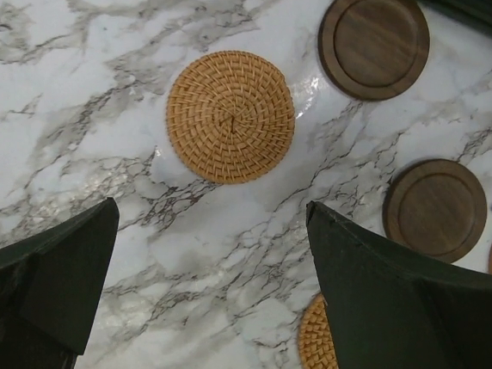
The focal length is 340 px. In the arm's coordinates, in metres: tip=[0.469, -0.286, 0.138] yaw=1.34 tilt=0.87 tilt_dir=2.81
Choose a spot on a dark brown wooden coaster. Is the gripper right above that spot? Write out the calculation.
Dark brown wooden coaster: pixel (434, 213)
Going straight down, the gripper lands at: (201, 189)
Gap right in the image ~ 0.191 m
Gap up in the image ~ -0.022 m
Image right, in the arm's axes = (cos(yaw), sin(yaw)) = (cos(1.34), sin(1.34)) = (0.229, 0.973)
Image up, in the arm's axes = (-sin(yaw), cos(yaw)) = (-0.973, 0.229)
Move = gap right * image right + gap up * image up = 0.191 * (0.229, 0.973) + (-0.022) * (-0.973, 0.229) = (0.065, 0.181) m
New position = tip + move = (0.469, -0.286) + (0.065, 0.181) = (0.534, -0.105) m
Length of the move = sqrt(0.065**2 + 0.181**2) = 0.192 m
Lined up (within 0.02 m)? 0.192 >= 0.02, so no
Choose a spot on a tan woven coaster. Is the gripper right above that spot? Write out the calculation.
Tan woven coaster: pixel (230, 110)
Going straight down, the gripper lands at: (201, 189)
Gap right in the image ~ 0.021 m
Gap up in the image ~ 0.059 m
Image right, in the arm's axes = (cos(yaw), sin(yaw)) = (cos(1.34), sin(1.34)) = (0.229, 0.973)
Image up, in the arm's axes = (-sin(yaw), cos(yaw)) = (-0.973, 0.229)
Move = gap right * image right + gap up * image up = 0.021 * (0.229, 0.973) + 0.059 * (-0.973, 0.229) = (-0.053, 0.034) m
New position = tip + move = (0.469, -0.286) + (-0.053, 0.034) = (0.416, -0.252) m
Length of the move = sqrt((-0.053)**2 + 0.034**2) = 0.063 m
Lined up (within 0.02 m)? 0.063 >= 0.02, so no
